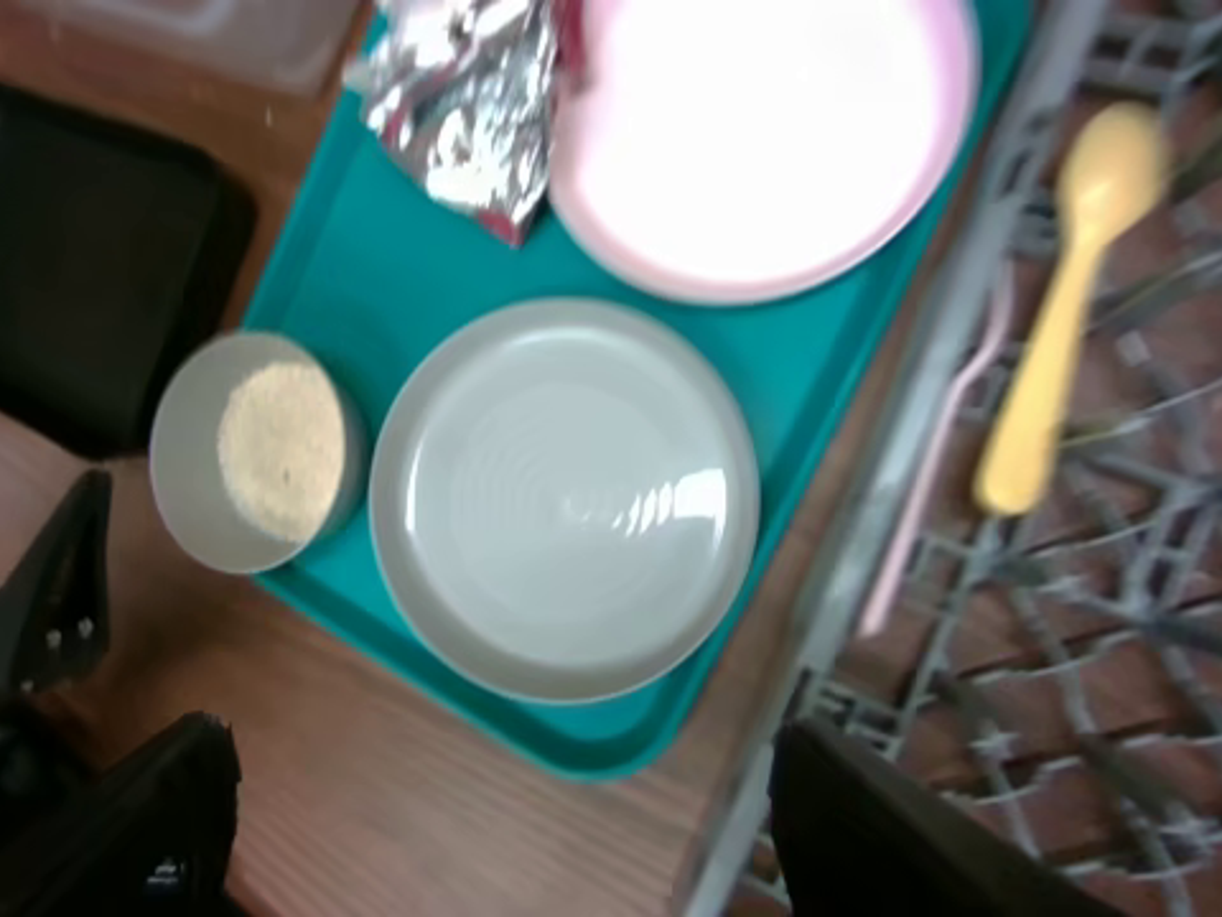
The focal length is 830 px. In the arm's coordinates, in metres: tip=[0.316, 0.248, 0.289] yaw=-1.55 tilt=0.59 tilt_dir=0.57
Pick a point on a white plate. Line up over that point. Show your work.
White plate: at (563, 485)
Spot straight below the gripper: (719, 576)
Gap right in the image ~ -0.073 m
Gap up in the image ~ 0.041 m
Image right, in the arm's axes = (cos(yaw), sin(yaw)) = (cos(-1.55), sin(-1.55)) = (0.021, -1.000)
Image up, in the arm's axes = (-sin(yaw), cos(yaw)) = (1.000, 0.021)
Move = gap right * image right + gap up * image up = -0.073 * (0.021, -1.000) + 0.041 * (1.000, 0.021) = (0.039, 0.074) m
Target = tip + move = (0.316, 0.248) + (0.039, 0.074) = (0.355, 0.322) m
Distance to move = sqrt(0.039**2 + 0.074**2) = 0.084 m
Already lined up (within 0.02 m)? 0.084 >= 0.02, so no
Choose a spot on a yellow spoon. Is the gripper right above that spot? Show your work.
Yellow spoon: at (1116, 164)
Spot straight below the gripper: (719, 576)
Gap right in the image ~ 0.144 m
Gap up in the image ~ 0.153 m
Image right, in the arm's axes = (cos(yaw), sin(yaw)) = (cos(-1.55), sin(-1.55)) = (0.021, -1.000)
Image up, in the arm's axes = (-sin(yaw), cos(yaw)) = (1.000, 0.021)
Move = gap right * image right + gap up * image up = 0.144 * (0.021, -1.000) + 0.153 * (1.000, 0.021) = (0.156, -0.141) m
Target = tip + move = (0.316, 0.248) + (0.156, -0.141) = (0.472, 0.107) m
Distance to move = sqrt(0.156**2 + (-0.141)**2) = 0.210 m
Lined up (within 0.02 m)? 0.210 >= 0.02, so no
